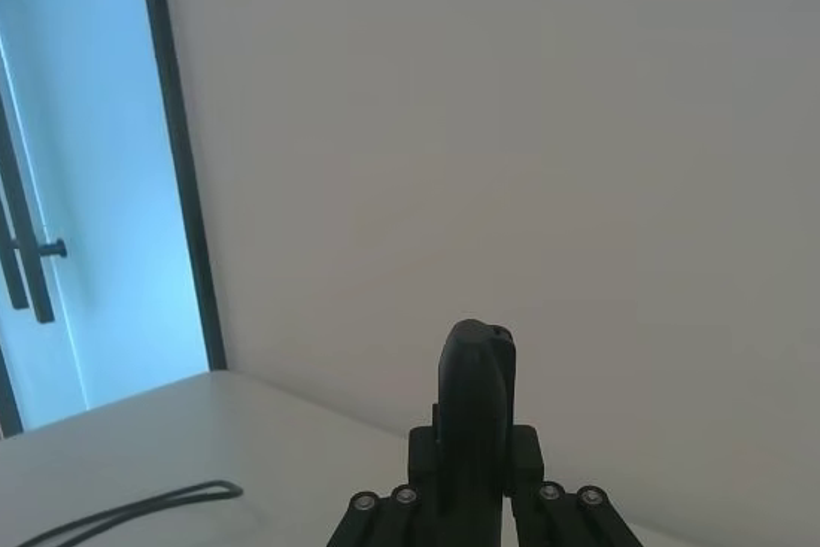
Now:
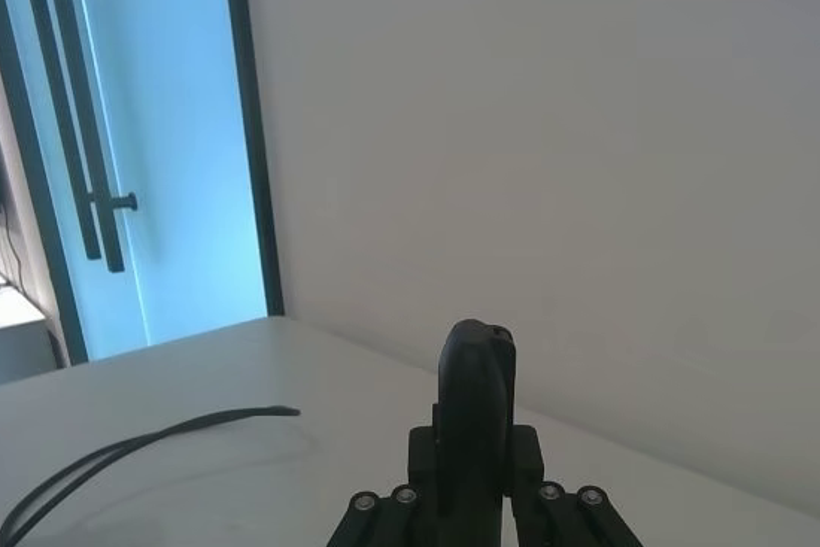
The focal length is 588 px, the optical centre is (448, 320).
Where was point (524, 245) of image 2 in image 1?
[466, 300]
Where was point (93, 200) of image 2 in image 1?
[17, 247]
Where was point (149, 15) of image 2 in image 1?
[72, 60]
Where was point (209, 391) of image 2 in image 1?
[147, 464]
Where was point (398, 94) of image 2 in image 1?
[334, 150]
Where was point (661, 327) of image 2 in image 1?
[604, 380]
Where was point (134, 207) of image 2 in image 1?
[63, 254]
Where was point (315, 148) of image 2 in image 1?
[251, 201]
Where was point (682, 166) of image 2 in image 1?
[615, 225]
